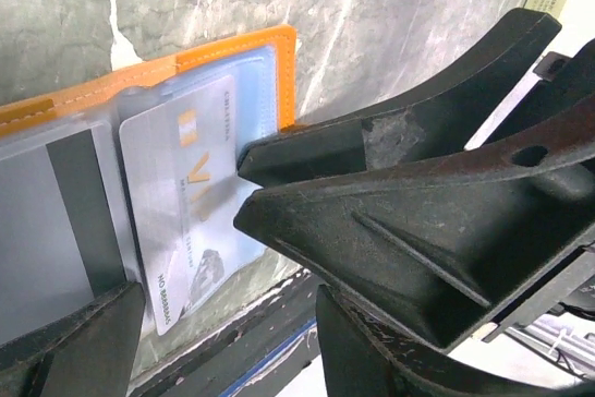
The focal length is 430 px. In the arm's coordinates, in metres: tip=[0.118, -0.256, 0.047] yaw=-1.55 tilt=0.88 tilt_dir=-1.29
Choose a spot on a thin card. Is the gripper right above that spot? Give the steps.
Thin card: pixel (179, 145)
Going straight down, the gripper lands at: (185, 255)
Error right in the picture ≈ 0.004 m
Error up in the picture ≈ 0.045 m
Picture right, in the arm's axes = (cos(yaw), sin(yaw)) = (cos(-1.55), sin(-1.55)) = (0.021, -1.000)
Picture up, in the arm's axes = (-sin(yaw), cos(yaw)) = (1.000, 0.021)
Move = error right × picture right + error up × picture up = 0.004 × (0.021, -1.000) + 0.045 × (1.000, 0.021) = (0.045, -0.003) m
Target = tip + move = (0.118, -0.256) + (0.045, -0.003) = (0.163, -0.259) m
Length of the move = √(0.045² + (-0.003)²) = 0.045 m
Lined up (within 0.02 m)? 0.045 ≥ 0.02, so no
